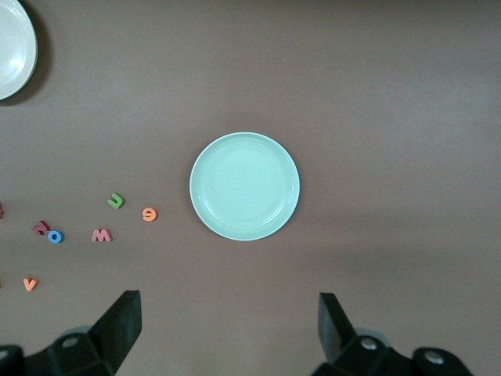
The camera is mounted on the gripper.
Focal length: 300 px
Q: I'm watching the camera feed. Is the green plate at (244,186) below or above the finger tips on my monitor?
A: Above
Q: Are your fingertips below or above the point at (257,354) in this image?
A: Above
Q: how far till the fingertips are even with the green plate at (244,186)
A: 40.9 cm
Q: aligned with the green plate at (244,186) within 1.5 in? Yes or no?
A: Yes
